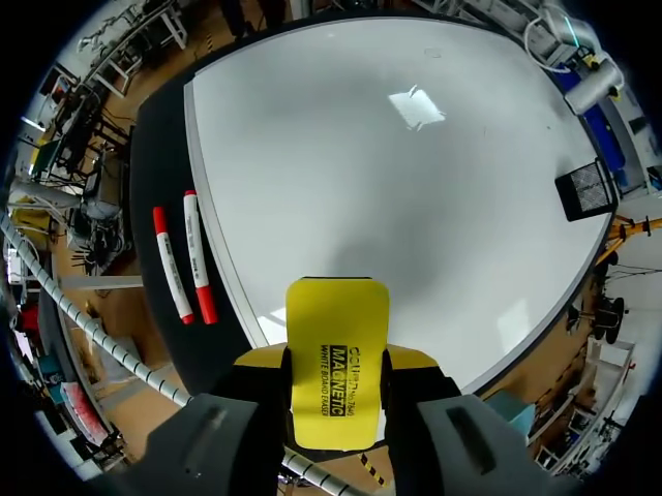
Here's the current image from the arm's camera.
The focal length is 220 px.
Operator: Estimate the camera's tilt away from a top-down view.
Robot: 6 degrees
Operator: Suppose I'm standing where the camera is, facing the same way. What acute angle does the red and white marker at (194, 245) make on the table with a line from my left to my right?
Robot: 75 degrees
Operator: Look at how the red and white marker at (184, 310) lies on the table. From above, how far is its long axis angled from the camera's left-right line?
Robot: 65 degrees
